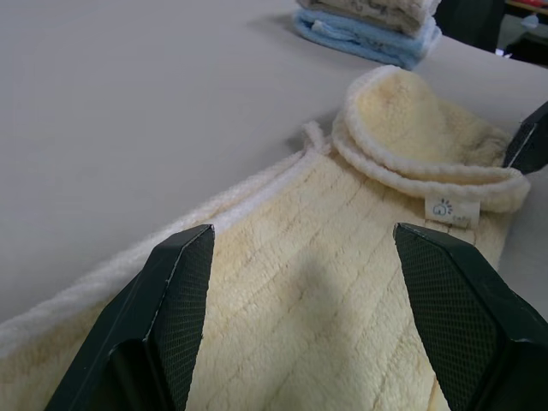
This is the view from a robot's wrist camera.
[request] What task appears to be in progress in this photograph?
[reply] It appears that a piece of fabric is being folded.
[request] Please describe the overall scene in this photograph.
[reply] A pale yellow cloth with a whitish edge lies on a light grey surface, with one corner folded over and a dark object touching it at the right. Two dark gripper fingers with textured pads extend into the foreground. Near the top of the view is a small stack of folded fabric, and part of the background beyond the surface is dark.
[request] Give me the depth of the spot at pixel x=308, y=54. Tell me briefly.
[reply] Roughly 37.1 cm from the viewpoint.
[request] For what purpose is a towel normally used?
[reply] A towel is normally used for drying or wiping things.
